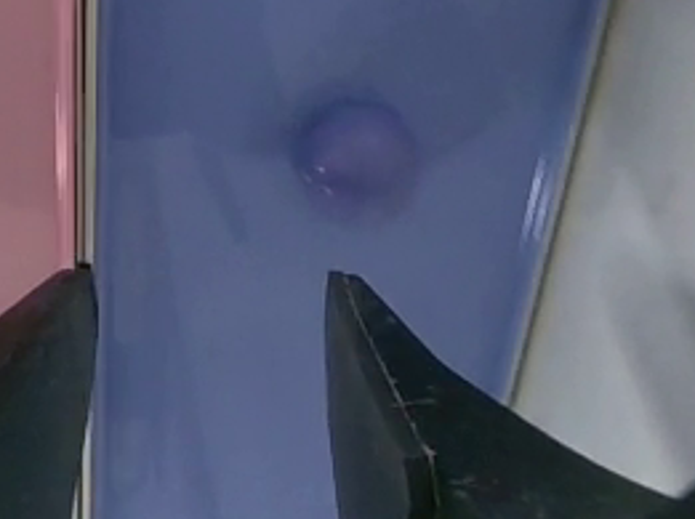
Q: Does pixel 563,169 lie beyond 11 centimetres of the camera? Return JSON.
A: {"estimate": true}
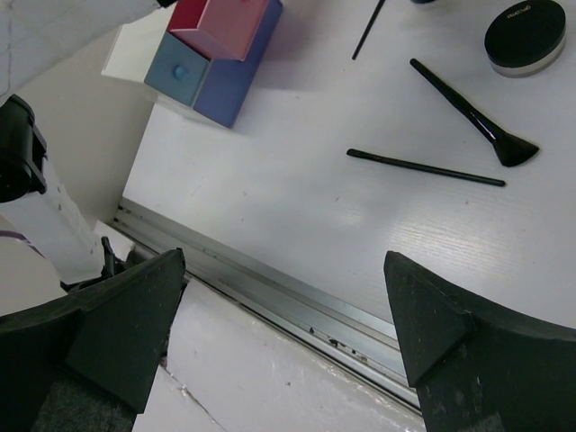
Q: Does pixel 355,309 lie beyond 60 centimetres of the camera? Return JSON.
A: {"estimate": false}
